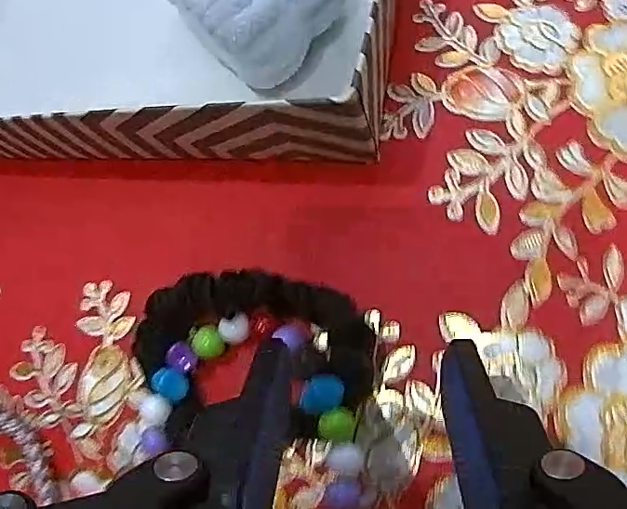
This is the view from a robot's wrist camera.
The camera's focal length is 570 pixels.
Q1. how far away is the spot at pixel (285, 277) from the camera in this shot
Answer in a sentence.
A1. From where the picture was taken, the spot at pixel (285, 277) is about 16.5 cm away.

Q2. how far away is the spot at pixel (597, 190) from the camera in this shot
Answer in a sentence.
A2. From where the picture was taken, the spot at pixel (597, 190) is about 15.0 cm away.

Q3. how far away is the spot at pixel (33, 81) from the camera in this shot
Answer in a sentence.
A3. From where the picture was taken, the spot at pixel (33, 81) is about 24.0 cm away.

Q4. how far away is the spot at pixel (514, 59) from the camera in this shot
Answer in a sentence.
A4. From where the picture was taken, the spot at pixel (514, 59) is about 17.1 cm away.

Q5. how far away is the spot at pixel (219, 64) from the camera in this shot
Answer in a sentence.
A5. From where the picture was taken, the spot at pixel (219, 64) is about 20.5 cm away.

